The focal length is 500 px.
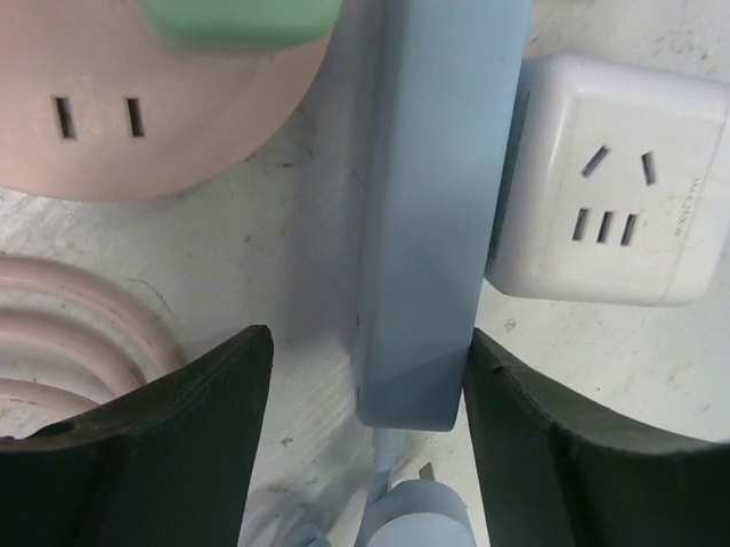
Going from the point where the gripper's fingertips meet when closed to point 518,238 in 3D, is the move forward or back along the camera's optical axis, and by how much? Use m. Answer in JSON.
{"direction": "back", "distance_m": 0.034}

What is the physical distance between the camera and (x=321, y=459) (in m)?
0.184

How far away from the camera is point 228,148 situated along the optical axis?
0.358ft

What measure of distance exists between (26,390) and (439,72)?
129mm

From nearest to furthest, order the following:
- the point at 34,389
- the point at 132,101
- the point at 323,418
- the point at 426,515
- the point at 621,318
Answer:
the point at 132,101
the point at 34,389
the point at 426,515
the point at 323,418
the point at 621,318

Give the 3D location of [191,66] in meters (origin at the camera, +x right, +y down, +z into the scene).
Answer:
(-0.035, -0.042, 0.101)

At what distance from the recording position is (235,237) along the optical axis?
146 mm

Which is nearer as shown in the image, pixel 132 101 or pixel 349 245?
pixel 132 101

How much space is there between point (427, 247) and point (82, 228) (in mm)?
91

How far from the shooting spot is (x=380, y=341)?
12.3 centimetres

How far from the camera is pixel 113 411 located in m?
0.084

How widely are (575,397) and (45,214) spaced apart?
133 millimetres

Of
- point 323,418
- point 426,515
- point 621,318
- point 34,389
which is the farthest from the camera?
point 621,318

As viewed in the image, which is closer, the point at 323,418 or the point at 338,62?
the point at 338,62

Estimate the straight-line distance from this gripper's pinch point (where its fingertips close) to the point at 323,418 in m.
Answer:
0.047

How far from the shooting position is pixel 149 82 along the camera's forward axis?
0.100 meters

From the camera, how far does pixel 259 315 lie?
0.515ft

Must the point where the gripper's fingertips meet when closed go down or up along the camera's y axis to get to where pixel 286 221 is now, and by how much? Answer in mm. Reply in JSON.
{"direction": "up", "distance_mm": 34}

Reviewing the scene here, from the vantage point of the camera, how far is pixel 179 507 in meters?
0.082

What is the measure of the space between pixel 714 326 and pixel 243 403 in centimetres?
23.1

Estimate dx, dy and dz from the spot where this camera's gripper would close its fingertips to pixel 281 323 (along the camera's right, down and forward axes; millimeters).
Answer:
(-27, -3, 11)

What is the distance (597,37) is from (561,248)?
0.091 m

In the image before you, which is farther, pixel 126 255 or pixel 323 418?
pixel 323 418

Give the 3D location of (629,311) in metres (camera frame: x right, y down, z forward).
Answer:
(0.116, 0.017, 0.211)

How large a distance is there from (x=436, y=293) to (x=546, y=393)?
0.119 ft

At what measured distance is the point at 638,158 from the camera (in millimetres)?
109

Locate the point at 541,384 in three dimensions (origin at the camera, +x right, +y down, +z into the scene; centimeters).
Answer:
(3.6, 2.2, 9.8)
